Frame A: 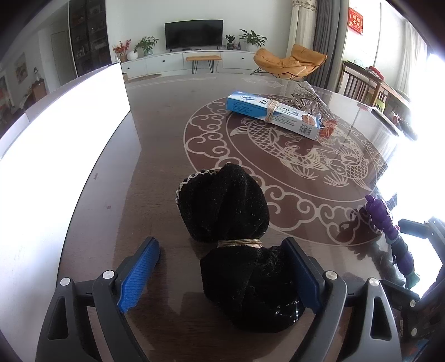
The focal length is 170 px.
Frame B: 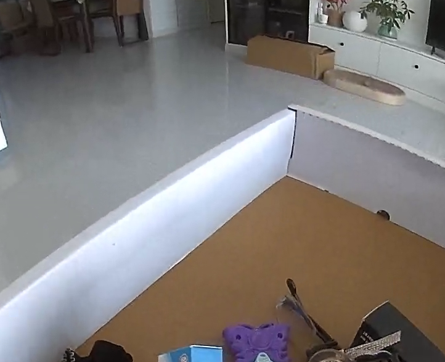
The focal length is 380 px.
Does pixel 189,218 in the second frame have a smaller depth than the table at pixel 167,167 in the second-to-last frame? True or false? False
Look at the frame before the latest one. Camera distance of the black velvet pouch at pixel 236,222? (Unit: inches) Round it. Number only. 4
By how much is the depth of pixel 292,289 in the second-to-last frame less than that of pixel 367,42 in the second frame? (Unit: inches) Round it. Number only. 102
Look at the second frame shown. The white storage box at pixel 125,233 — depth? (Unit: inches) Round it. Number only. 12
